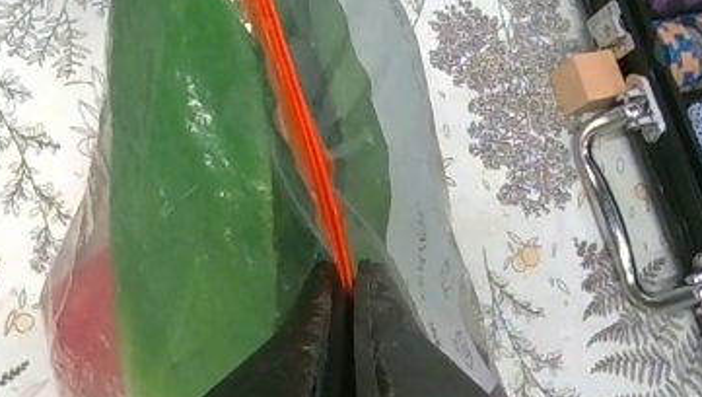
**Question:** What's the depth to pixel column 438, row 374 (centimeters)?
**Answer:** The depth is 9.3cm.

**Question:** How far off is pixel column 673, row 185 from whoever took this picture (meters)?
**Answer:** Estimated at 0.417m.

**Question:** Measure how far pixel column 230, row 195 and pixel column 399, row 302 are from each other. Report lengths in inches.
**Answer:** Approximately 1.8in.

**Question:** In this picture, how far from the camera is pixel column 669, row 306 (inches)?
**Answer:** Depth: 16.4in.

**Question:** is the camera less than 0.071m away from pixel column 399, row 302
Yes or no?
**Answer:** No.

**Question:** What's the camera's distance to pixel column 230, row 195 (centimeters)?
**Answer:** I'd estimate 15.3cm.

